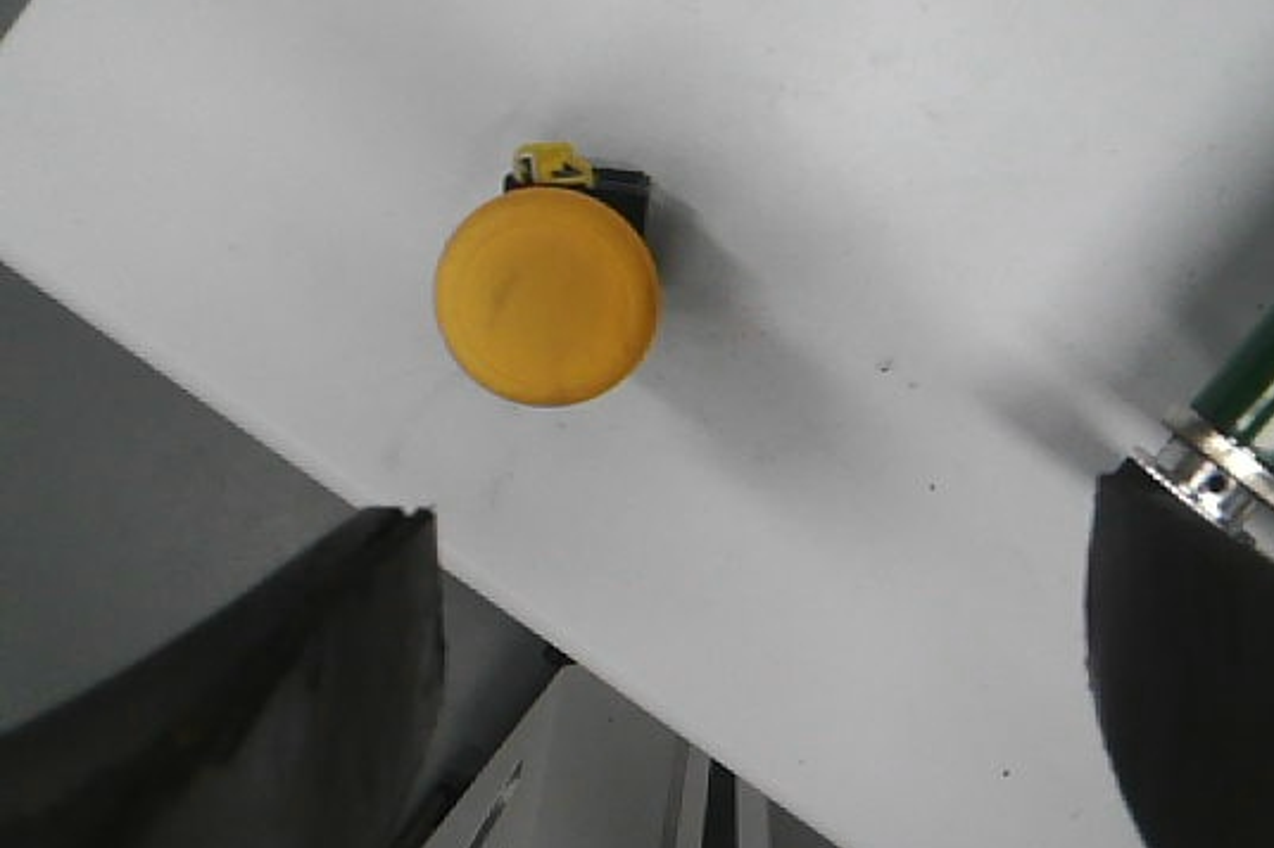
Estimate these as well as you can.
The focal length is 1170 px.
- Would you mind estimating how wide the yellow button is in inches?
= 1.5
